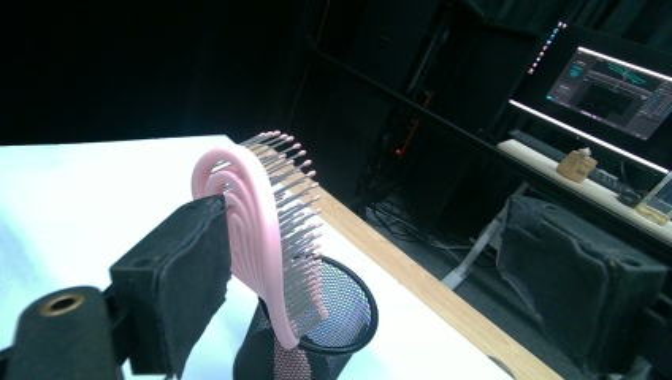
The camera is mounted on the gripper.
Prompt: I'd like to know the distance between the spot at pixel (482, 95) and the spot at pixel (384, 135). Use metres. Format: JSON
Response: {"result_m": 0.52}

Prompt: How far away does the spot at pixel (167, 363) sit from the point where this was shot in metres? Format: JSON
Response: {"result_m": 0.06}

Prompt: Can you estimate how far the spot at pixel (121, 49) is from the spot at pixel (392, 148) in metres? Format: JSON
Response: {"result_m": 1.46}

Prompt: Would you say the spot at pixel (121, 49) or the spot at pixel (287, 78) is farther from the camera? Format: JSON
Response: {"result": "spot at pixel (287, 78)"}

